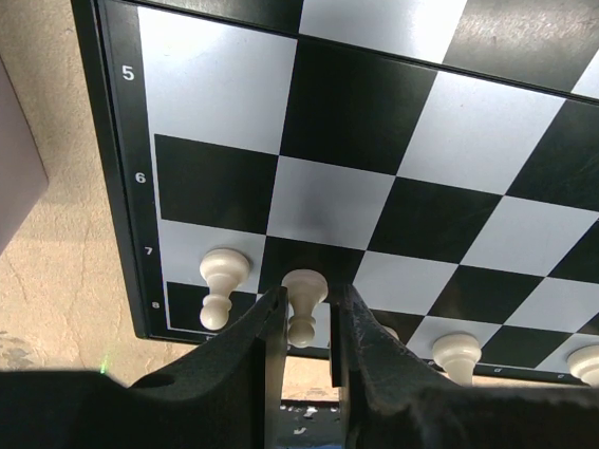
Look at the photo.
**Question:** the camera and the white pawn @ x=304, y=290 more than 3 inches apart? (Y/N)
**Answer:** Y

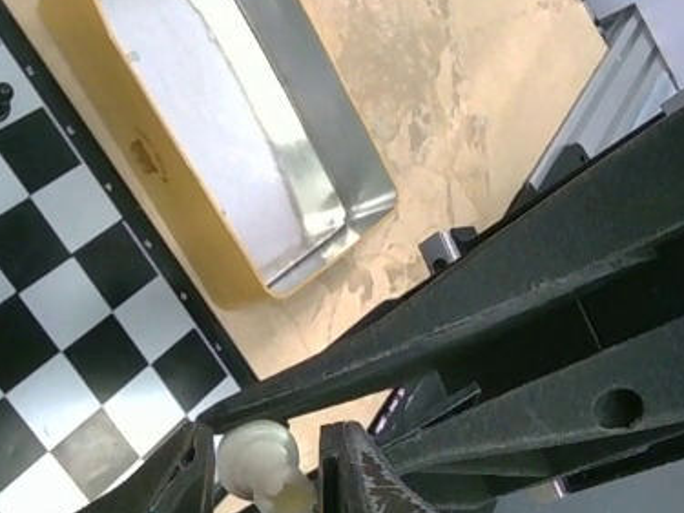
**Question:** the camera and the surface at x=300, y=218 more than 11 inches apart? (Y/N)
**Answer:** Y

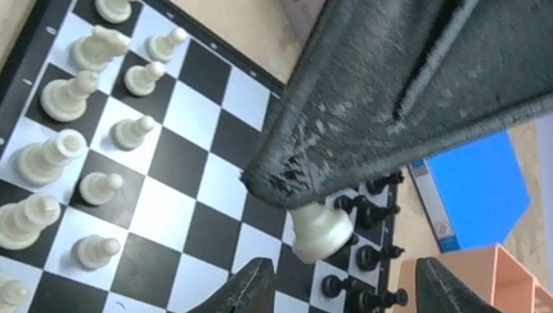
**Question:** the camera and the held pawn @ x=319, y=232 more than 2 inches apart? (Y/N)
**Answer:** Y

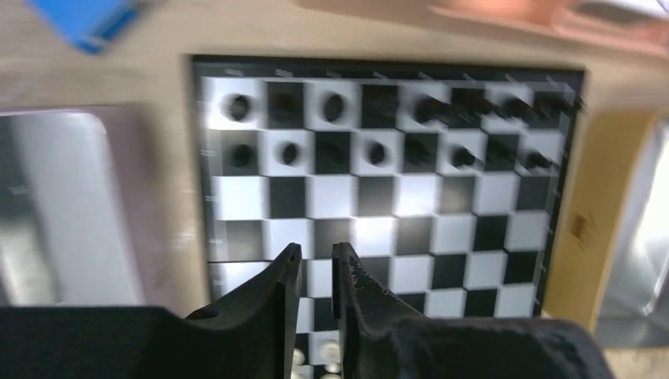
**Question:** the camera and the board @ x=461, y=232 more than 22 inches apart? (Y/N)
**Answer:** N

